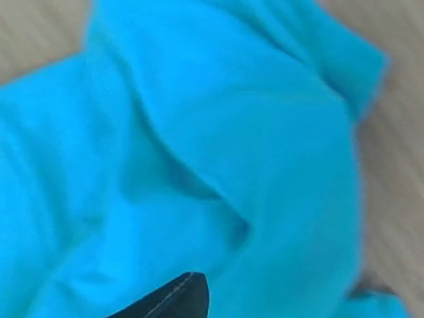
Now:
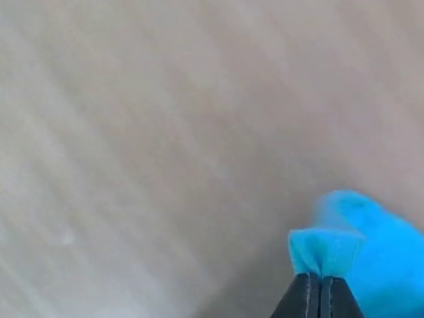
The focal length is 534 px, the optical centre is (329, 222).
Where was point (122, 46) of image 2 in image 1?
out of view
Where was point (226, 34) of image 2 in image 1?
out of view
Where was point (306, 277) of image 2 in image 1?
on the gripper
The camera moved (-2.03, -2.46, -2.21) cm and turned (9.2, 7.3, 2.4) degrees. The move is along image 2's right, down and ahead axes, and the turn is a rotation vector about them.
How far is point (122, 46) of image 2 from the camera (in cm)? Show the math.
Same point in image 1: out of view, so can't triangulate
Depth by eye ≈ 25.9 cm
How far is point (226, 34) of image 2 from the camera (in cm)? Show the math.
Same point in image 1: out of view, so can't triangulate
Depth by eye ≈ 27.2 cm
